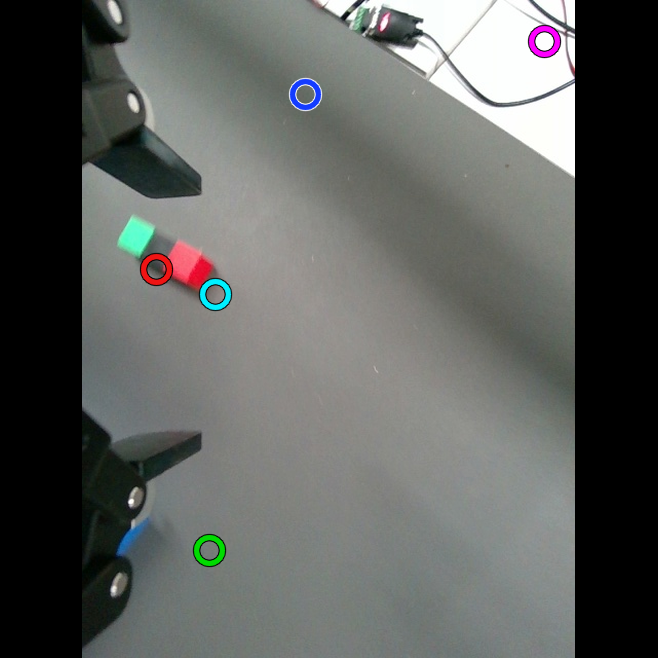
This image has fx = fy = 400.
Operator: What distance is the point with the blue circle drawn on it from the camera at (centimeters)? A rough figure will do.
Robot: approx. 49 cm
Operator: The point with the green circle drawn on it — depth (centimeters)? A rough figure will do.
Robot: approx. 43 cm
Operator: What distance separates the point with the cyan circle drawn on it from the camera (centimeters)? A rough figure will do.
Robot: approx. 47 cm
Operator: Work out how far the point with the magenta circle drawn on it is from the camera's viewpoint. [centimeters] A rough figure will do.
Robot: approx. 48 cm
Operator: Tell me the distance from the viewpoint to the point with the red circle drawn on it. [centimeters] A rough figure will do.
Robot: approx. 47 cm
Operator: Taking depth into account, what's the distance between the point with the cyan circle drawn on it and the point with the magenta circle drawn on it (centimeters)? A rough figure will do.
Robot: approx. 50 cm
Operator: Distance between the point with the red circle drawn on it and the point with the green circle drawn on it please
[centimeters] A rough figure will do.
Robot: approx. 32 cm
